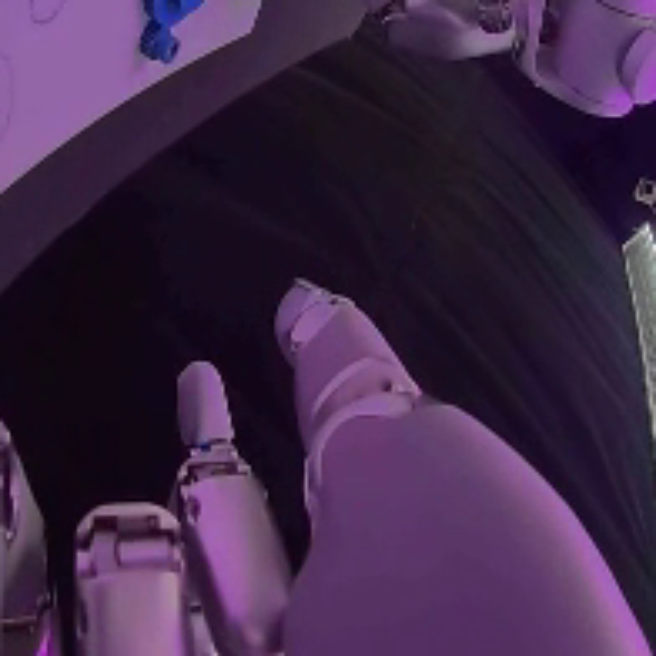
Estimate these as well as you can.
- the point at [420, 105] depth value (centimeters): 165
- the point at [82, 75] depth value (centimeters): 24
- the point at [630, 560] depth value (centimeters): 108
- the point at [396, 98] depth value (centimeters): 155
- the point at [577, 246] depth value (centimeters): 198
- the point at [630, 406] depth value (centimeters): 155
